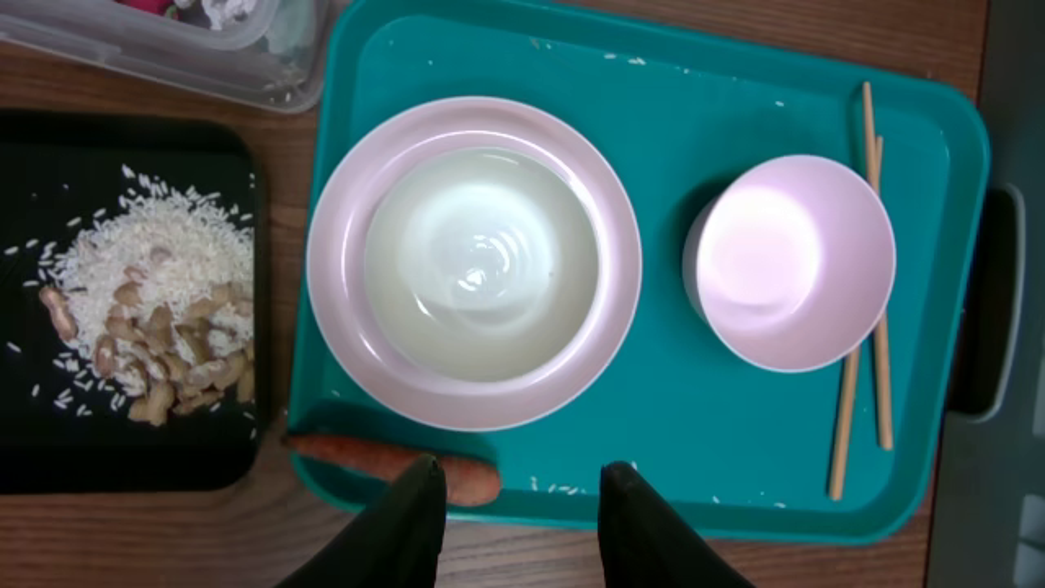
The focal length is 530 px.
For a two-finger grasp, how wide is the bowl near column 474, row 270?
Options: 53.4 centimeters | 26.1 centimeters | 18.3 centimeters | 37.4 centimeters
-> 18.3 centimeters
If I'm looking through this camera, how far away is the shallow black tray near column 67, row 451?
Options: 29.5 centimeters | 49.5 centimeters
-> 29.5 centimeters
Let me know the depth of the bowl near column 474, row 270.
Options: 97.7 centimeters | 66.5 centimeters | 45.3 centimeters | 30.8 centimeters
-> 30.8 centimeters
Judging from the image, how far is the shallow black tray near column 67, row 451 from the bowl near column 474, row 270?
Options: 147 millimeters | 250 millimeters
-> 250 millimeters
